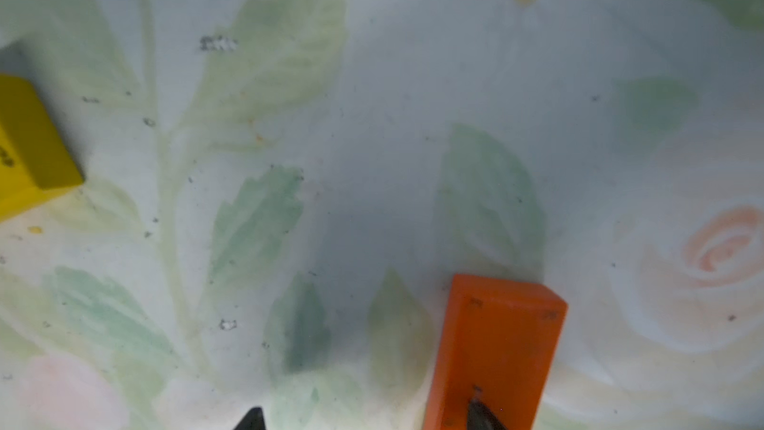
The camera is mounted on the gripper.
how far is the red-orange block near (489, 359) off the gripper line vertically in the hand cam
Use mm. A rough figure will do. up: 19 mm
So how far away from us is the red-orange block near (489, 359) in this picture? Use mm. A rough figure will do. 89 mm
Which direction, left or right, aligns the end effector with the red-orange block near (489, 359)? right
